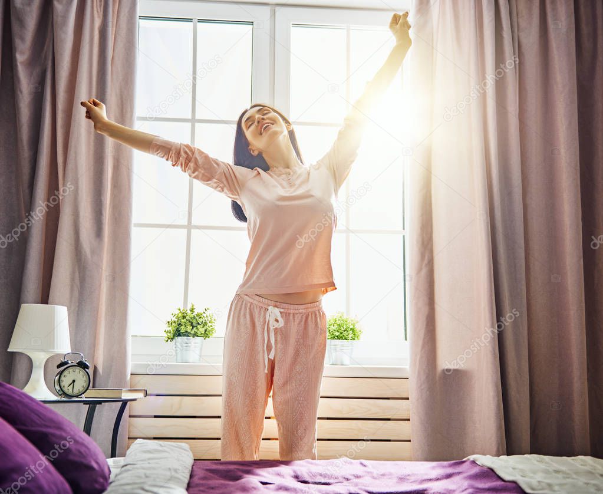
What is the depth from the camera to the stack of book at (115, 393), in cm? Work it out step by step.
Opposite edges: (85, 393), (147, 393)
Real span parallel to the image plane ~ 21.5 cm
Span in pixels = 147 - 85 = 62 px
Focal length ~ 570 px
Distance from the camera = focal length * real span / span in pixels = 570 * 21.5 / 62 = 197.7 cm
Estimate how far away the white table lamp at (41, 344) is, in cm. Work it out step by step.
Opposite edges: (59, 305), (32, 397)
Real span parallel to the image plane ~ 33.3 cm
Span in pixels = sqrt((59 - 32)**2 + (397 - 305)**2) = 96 px
Distance from the camera = focal length * real span / span in pixels = 570 * 33.3 / 96 = 197.7 cm
